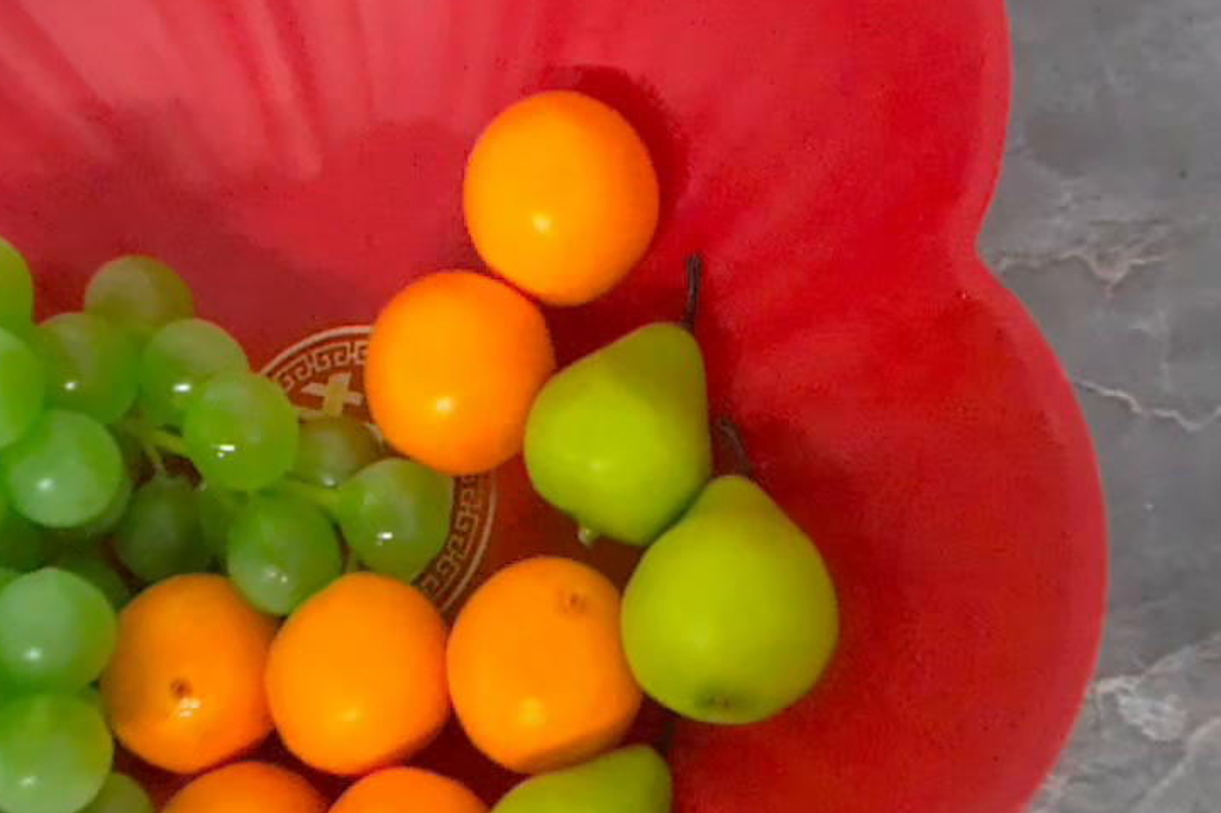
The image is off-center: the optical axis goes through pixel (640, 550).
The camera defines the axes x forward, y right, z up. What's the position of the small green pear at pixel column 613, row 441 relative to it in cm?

(17.7, -0.1, 1.8)

